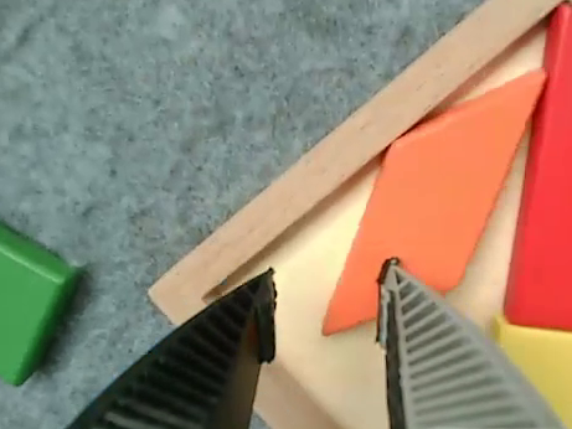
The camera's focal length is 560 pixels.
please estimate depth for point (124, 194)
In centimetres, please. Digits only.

14.1

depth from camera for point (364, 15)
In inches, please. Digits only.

4.9

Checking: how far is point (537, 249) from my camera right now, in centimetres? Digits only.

12.1

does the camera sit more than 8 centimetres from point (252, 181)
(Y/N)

Y.

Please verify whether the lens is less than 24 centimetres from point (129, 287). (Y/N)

Y.

